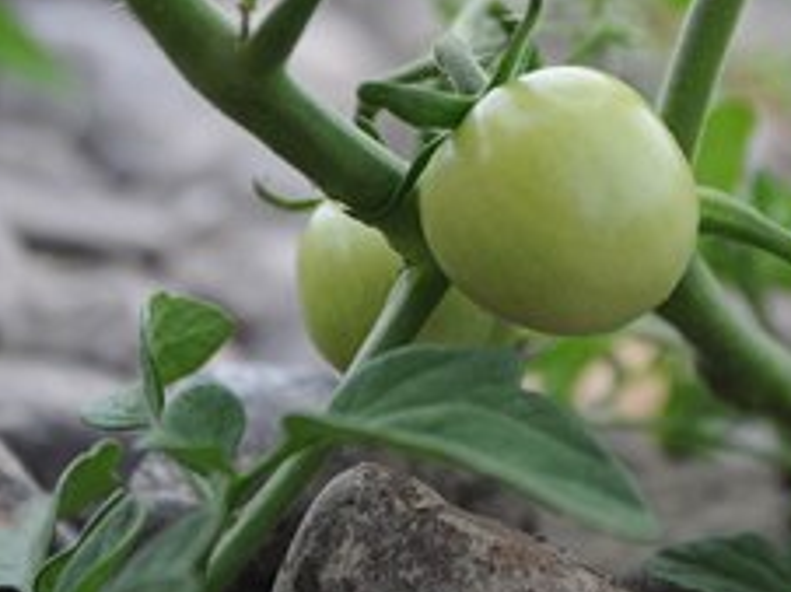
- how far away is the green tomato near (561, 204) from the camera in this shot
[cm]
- 39.2cm
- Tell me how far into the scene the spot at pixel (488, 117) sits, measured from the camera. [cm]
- 39.7cm
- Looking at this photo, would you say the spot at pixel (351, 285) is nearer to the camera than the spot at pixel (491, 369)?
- No
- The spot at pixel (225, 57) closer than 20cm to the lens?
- No
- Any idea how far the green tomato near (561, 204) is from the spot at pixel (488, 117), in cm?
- 1.4cm
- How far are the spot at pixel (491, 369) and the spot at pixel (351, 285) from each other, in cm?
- 6.3cm
